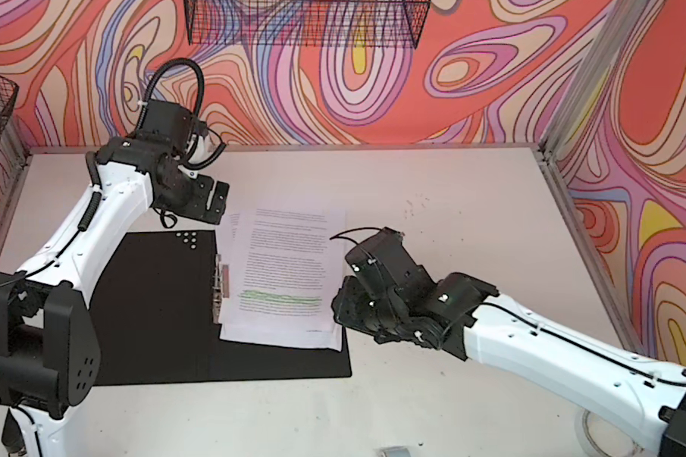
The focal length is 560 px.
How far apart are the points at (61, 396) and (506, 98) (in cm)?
106.3
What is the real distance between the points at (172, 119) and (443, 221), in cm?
64.2
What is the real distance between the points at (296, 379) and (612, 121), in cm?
78.3
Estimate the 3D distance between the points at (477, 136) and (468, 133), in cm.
2.3
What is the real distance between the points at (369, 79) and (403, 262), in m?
0.615
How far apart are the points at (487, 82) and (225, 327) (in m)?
0.735
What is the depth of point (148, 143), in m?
0.663
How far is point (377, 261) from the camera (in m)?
0.634
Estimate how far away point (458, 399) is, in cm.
89.6
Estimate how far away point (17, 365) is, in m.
0.562
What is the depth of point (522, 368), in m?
0.534
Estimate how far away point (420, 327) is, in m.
0.587
